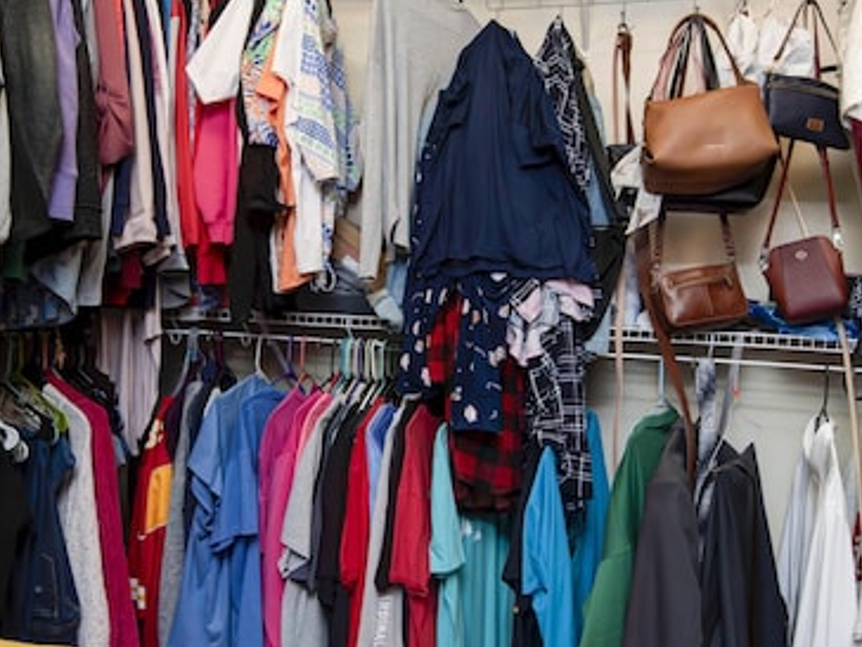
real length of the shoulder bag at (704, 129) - 0.38 m
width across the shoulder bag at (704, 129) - 0.25 m
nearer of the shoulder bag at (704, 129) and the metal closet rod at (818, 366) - the shoulder bag
